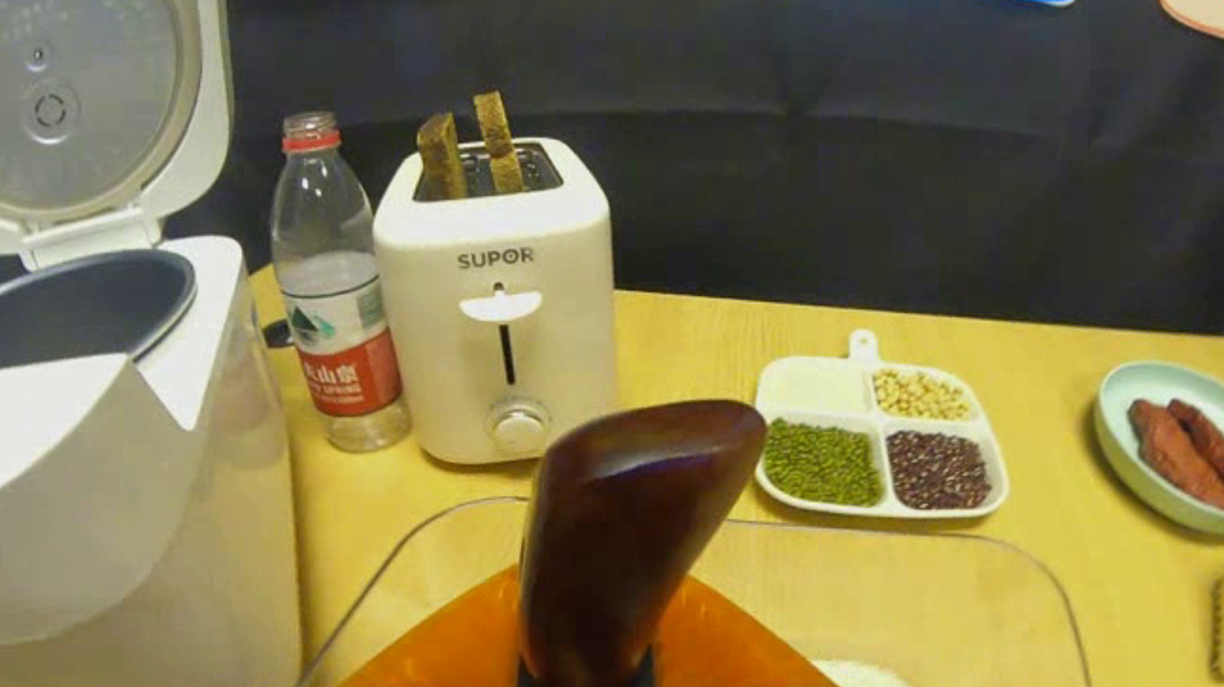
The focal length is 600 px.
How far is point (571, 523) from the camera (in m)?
0.072
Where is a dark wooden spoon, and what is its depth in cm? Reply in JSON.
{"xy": [639, 482], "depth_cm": 7.0}
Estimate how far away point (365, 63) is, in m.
0.542
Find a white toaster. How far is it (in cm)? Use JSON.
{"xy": [488, 255], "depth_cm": 27.1}
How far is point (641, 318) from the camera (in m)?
0.506
